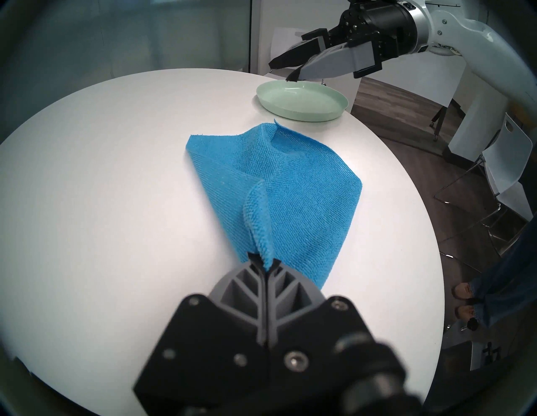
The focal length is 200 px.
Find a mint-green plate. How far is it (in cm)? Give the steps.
Location: (303, 100)
Edges: (257, 96), (347, 105)
Apparent span = √((347 - 257)² + (105 - 96)²) = 90 px
Actual span ≈ 17.9 cm
Depth = focal length × actual span / apparent span = 200 × 17.9 / 90 = 39.8 cm
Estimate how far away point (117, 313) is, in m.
0.134
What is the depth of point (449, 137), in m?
2.158
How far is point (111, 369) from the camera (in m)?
0.107
